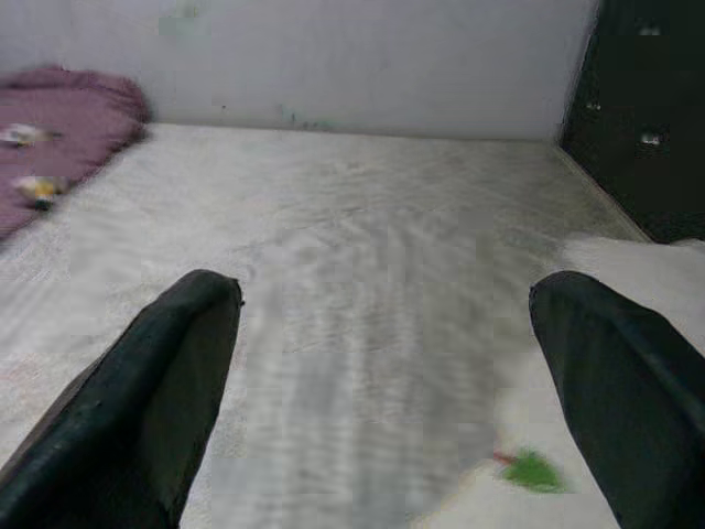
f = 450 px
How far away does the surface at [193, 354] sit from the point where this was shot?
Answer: It's about 7.4 centimeters away.
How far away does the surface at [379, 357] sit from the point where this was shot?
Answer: It's about 60.4 centimeters away.
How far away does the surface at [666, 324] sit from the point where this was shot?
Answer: It's about 7.3 centimeters away.
